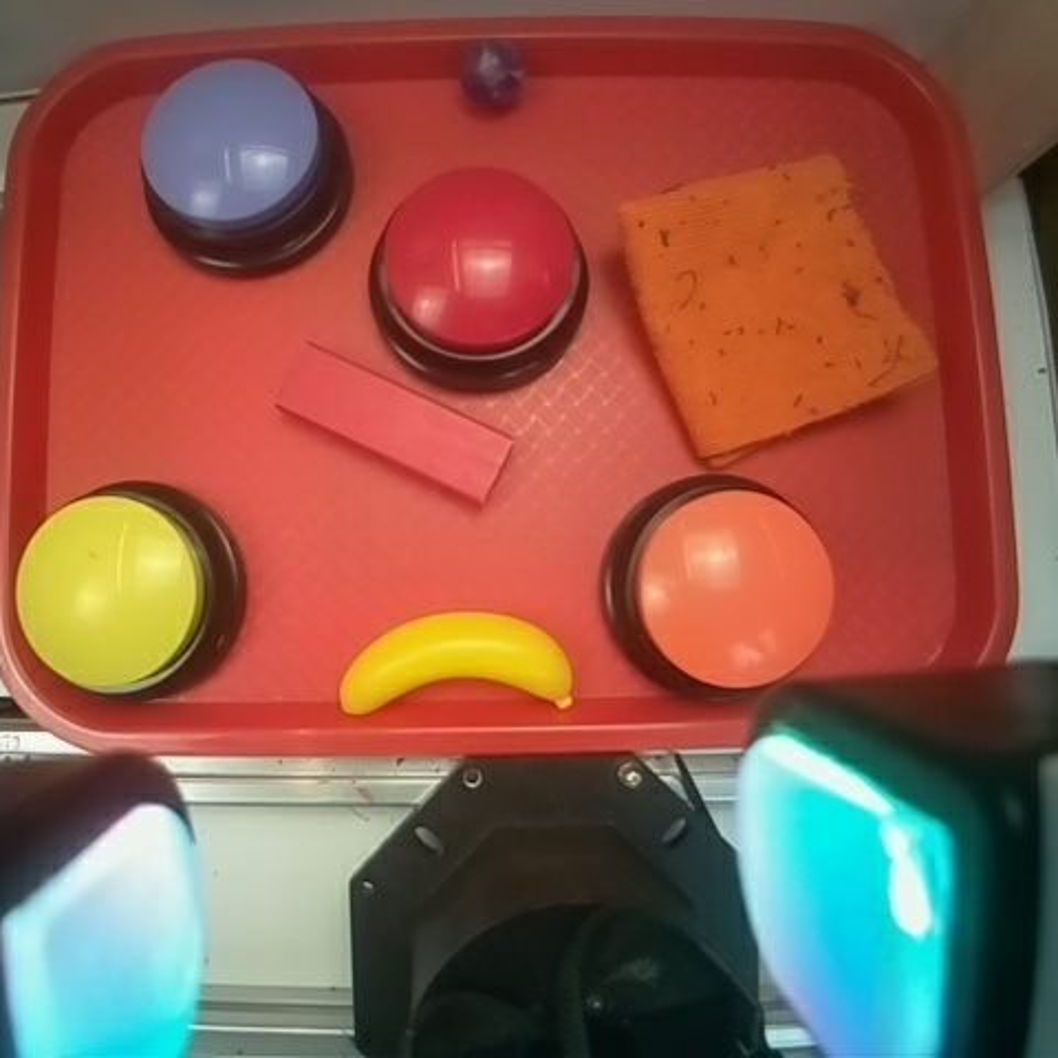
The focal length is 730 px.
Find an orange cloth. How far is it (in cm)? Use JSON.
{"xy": [776, 298], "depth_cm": 28.6}
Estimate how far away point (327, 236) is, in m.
0.305
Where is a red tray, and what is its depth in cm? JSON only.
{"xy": [51, 267], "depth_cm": 30.3}
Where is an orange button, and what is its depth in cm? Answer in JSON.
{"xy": [728, 587], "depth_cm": 26.4}
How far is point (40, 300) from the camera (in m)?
0.298
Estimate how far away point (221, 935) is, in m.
0.286
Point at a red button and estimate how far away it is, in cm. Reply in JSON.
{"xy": [477, 270], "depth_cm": 27.0}
